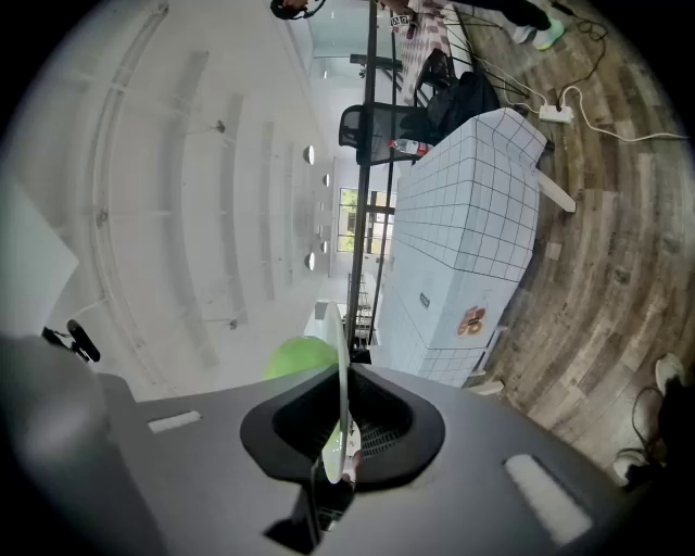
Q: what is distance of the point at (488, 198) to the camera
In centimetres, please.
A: Maybe 33.4 centimetres.
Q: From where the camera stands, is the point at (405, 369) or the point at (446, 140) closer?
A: Should be the point at (446, 140).
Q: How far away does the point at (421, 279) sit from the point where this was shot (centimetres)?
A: Approximately 63.5 centimetres.
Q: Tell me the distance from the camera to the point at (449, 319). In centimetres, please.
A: Approximately 47.4 centimetres.
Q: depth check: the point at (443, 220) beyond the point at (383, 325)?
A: no
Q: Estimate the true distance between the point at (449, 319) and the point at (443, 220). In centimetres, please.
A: It comes to 32.3 centimetres.
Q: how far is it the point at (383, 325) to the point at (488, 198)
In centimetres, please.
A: Straight line: 102.1 centimetres.
